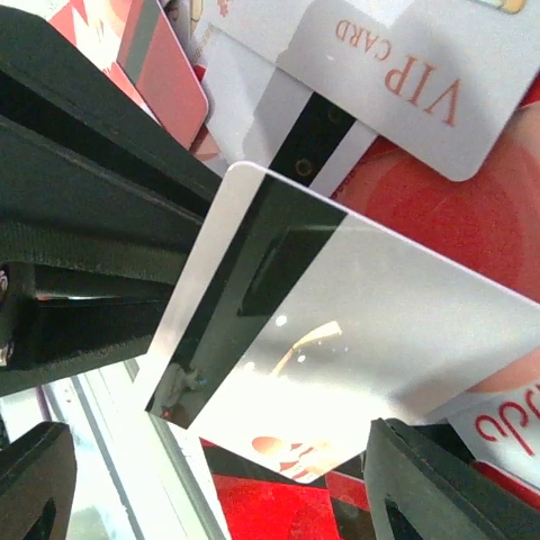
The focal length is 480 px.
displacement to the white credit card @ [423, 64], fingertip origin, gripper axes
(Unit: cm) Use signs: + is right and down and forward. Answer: [+3, -7, +1]
